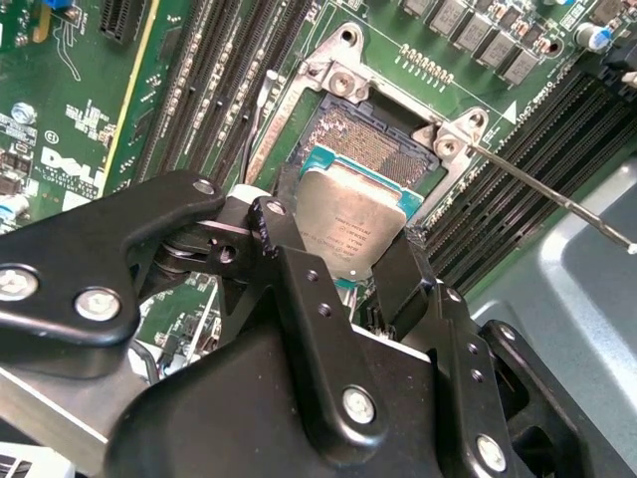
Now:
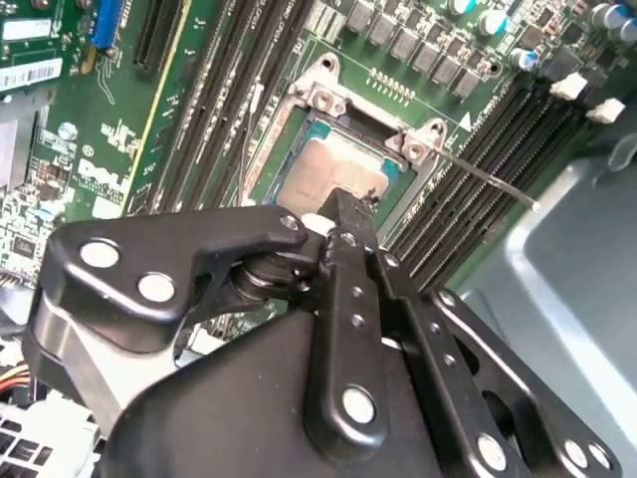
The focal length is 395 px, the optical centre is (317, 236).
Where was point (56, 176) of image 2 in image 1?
[14, 167]
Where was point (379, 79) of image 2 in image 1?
[412, 57]
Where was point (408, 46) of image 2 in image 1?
[453, 17]
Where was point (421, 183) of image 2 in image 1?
[451, 183]
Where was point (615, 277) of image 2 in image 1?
out of view
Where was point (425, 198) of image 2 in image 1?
[454, 199]
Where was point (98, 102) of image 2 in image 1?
[59, 77]
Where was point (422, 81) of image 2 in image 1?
[464, 61]
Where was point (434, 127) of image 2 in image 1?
[473, 118]
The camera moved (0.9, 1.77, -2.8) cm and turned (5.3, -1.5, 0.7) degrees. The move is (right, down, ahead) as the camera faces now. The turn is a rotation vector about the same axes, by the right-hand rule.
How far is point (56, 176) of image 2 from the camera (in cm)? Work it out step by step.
Same point in image 1: (14, 167)
Lens distortion: small
With the camera's turn undone = (14, 167) rotated by (-5.3, 1.5, -0.7) degrees = (33, 209)
Shift in y = 209 - 176 = 33 px
Pixels from centre = 209 - 236 = -27 px
Depth = (focal length * move down - pixels from centre * move ahead) / shift = (395 * 1.77 - (-27) * (-2.8)) / 33 = (699.15 - 75.6) / 33 = 623.55 / 33 = 18.9 cm
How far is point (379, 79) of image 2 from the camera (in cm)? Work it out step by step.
Same point in image 1: (412, 57)
Lens distortion: small
With the camera's turn undone = (412, 57) rotated by (-5.3, 1.5, -0.7) degrees = (417, 97)
Shift in x = 417 - 379 = 38 px
Pixels from centre = 417 - 317 = 100 px
Depth = (focal length * move right - pixels from centre * move ahead) / shift = (395 * 0.9 - 100 * (-2.8)) / 38 = (355.5 - (-280)) / 38 = 635.5 / 38 = 16.7 cm
